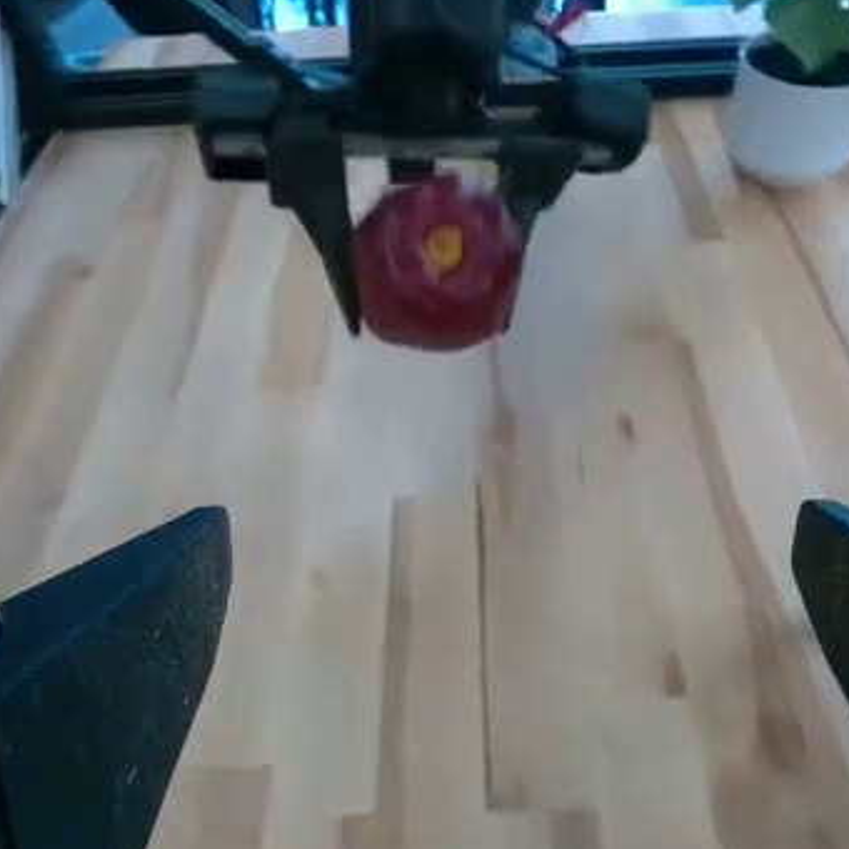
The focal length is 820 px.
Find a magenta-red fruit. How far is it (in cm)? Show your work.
Location: (438, 243)
Edges: (438, 176), (438, 348)
Span in pixels = 348 - 176 = 172 px
Real span ~ 6.3 cm
Depth = focal length * real span / span in pixels = 820 * 6.3 / 172 = 30.0 cm
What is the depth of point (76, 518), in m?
0.424
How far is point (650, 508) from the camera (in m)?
0.408
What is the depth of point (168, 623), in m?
0.088
